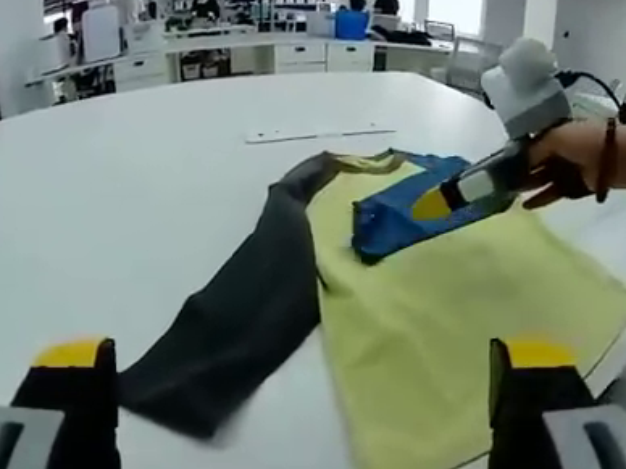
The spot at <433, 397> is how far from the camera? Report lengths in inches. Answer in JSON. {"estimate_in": 8.7}
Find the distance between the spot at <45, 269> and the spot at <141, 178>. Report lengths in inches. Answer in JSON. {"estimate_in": 8.9}
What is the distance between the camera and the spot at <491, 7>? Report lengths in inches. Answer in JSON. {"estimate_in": 128.4}
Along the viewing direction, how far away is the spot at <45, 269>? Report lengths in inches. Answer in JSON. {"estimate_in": 12.5}
